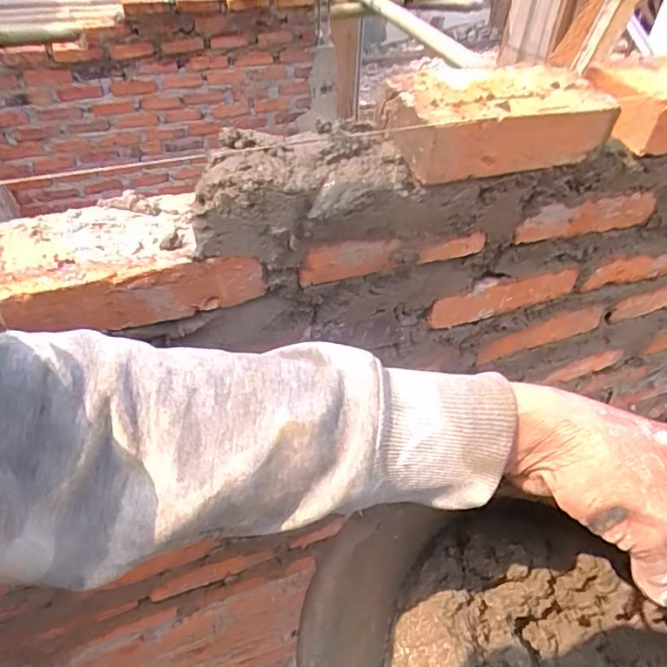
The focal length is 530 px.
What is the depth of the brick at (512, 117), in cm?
36.8
